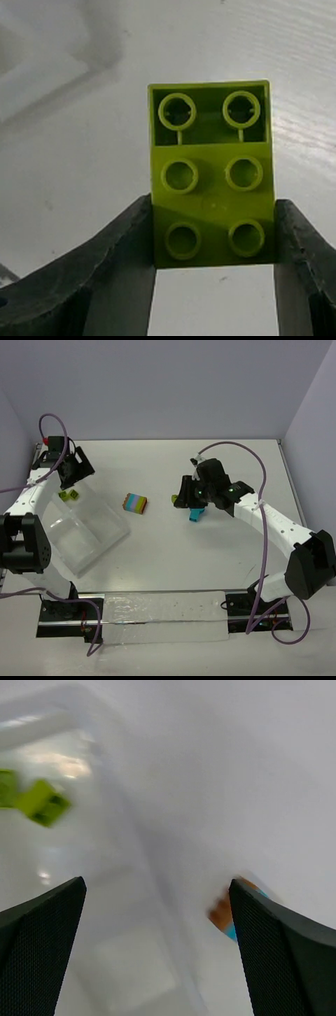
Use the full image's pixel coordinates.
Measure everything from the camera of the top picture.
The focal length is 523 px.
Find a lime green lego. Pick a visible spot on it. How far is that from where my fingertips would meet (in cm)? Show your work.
Where the fingertips would meet: pixel (215, 209), depth ≈ 14.9 cm
Lime green lego: pixel (208, 169), depth ≈ 13.2 cm
Ahead = object depth - fingertip depth = 13.2 - 14.9 = -1.7 cm
Right of the fingertips ≈ -0.1 cm
Down from the fingertips ≈ -1.2 cm
Straight-line distance = sqrt(ahead^2 + right^2 + down^2) = sqrt((-1.7)^2 + (-0.1)^2 + (-1.2)^2) = 2.1 cm
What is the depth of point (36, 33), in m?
0.32
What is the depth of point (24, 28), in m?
0.31
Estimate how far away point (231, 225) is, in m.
0.13
